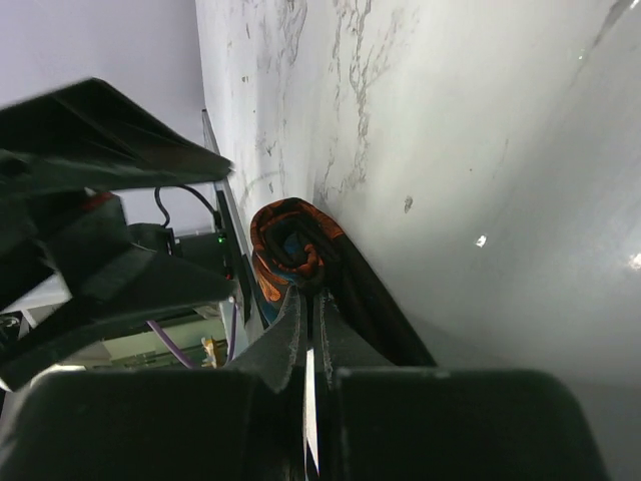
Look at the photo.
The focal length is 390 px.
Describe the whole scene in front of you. A rolled or folded piece of dark cloth with orange and teal patterning lies on a pale, glossy surface with grey marbled streaks. Black gripper parts show at the bottom, and a blurry black pronged object reaches in from the left. Past the edge of the surface there are cables and other background items that are hard to make out.
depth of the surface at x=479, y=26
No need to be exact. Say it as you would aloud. seventy-three millimetres
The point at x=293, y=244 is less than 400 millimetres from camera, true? yes
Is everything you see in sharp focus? No, the black object on the left is blurry, while the marbled surface is clearer.
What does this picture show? It shows a close view past black gripper fingers of a rolled dark cloth with orange patterning on a pale marbled surface.
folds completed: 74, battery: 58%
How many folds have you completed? You gave the count as 74 folds completed.
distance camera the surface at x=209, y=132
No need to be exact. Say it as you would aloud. six hundred fifteen millimetres
